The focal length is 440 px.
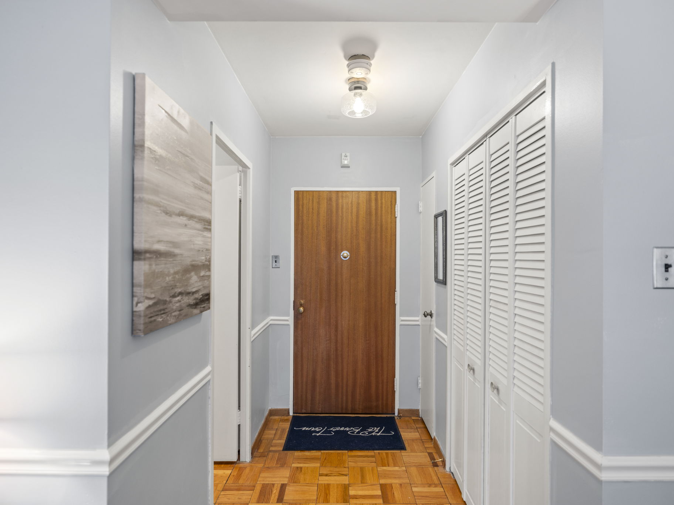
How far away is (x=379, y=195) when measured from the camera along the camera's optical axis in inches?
146

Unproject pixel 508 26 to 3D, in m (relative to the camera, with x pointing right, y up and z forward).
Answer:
(0.69, 0.91, 1.75)

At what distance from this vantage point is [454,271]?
2598 millimetres

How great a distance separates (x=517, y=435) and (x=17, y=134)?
189 cm

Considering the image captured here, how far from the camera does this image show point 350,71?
227 cm

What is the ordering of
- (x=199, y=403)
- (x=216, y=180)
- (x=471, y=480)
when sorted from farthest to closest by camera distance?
(x=216, y=180) > (x=471, y=480) > (x=199, y=403)

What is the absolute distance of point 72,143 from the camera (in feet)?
3.72

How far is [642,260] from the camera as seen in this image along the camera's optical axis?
112cm

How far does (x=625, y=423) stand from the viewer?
1120 millimetres

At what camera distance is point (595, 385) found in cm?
115

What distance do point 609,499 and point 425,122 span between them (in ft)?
8.96

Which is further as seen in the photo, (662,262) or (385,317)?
(385,317)

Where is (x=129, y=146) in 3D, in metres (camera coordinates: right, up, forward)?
(-0.57, 0.29, 1.23)

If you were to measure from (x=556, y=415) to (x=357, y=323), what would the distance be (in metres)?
2.41

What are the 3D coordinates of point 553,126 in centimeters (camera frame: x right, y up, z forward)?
(68, 39, 137)

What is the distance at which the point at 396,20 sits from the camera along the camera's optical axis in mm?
1486

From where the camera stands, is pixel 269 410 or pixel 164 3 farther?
pixel 269 410

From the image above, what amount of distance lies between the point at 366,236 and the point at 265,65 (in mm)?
1725

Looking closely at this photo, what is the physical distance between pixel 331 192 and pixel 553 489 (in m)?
2.76

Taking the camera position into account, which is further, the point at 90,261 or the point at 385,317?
the point at 385,317

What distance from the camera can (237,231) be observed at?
2794mm

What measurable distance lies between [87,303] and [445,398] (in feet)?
7.59

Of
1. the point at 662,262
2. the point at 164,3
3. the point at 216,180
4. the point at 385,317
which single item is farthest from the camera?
the point at 385,317
